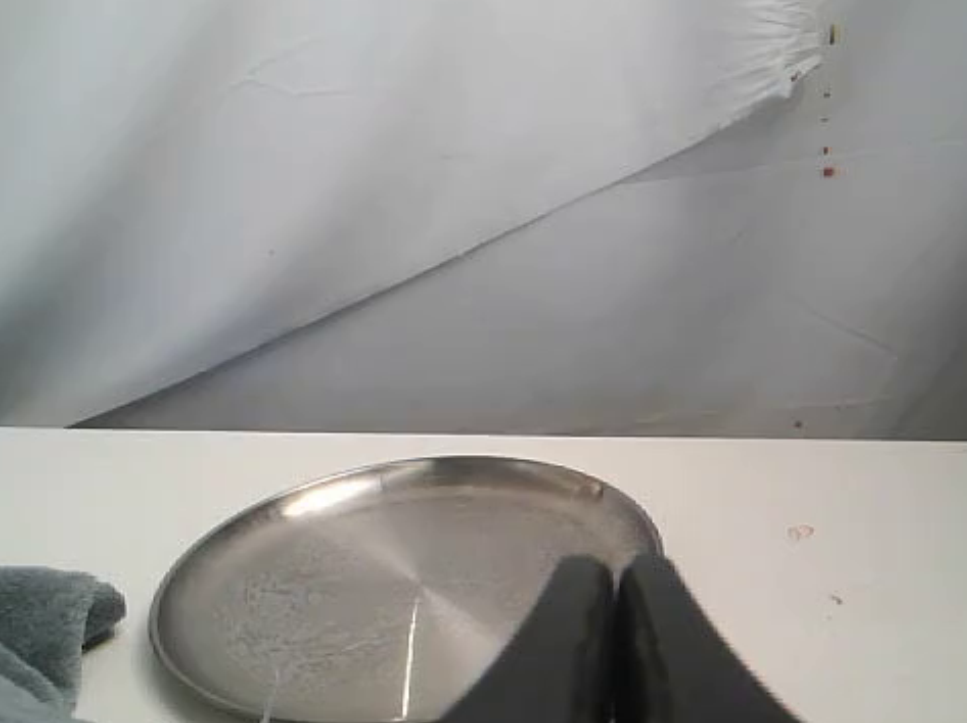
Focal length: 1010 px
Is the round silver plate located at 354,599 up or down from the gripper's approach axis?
Down.

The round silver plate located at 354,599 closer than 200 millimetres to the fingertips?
No.

